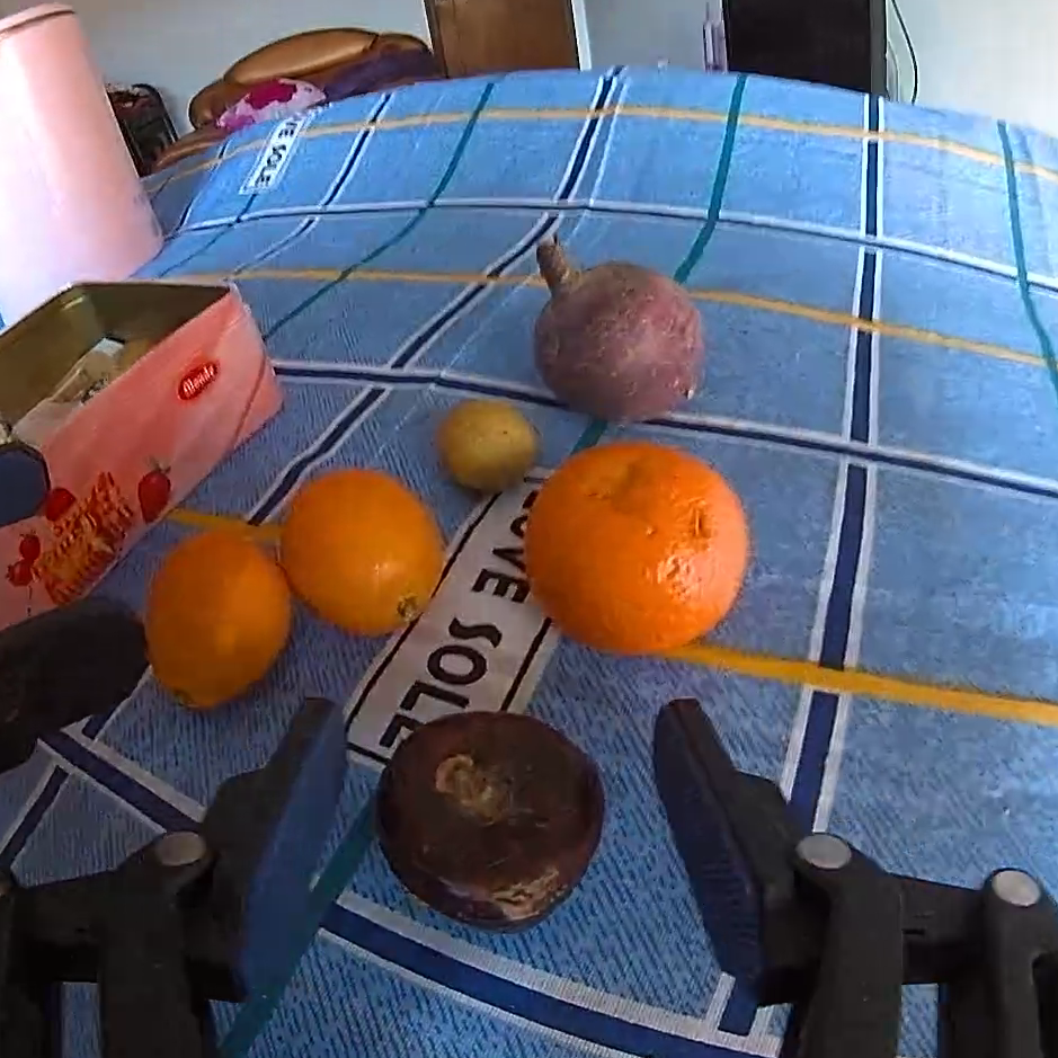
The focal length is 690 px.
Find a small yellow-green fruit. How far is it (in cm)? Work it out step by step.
Position in the image: (485, 444)
Endpoints: (448, 477), (524, 413)
Apparent size = sqrt((524 - 448)**2 + (477 - 413)**2) = 99 px
Real size ~ 2.6 cm
Depth = focal length * real size / apparent size = 690 * 2.6 / 99 = 18.1 cm
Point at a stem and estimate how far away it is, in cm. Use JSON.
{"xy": [554, 265], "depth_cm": 17.5}
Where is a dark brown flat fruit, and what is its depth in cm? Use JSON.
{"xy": [490, 819], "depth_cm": 10.3}
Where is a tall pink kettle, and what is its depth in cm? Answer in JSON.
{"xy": [37, 154], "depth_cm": 31.9}
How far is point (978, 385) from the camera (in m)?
0.189
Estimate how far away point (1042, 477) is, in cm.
15.5
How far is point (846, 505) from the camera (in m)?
0.163
